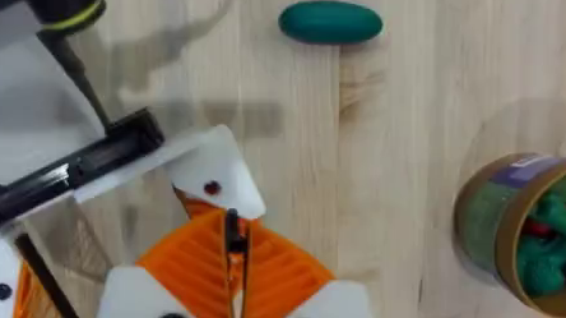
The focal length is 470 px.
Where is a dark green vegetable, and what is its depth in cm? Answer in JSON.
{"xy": [320, 22], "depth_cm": 39.1}
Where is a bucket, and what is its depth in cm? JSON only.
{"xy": [501, 192], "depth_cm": 40.9}
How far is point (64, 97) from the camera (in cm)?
18.9
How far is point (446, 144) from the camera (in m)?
0.46
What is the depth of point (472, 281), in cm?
49.0
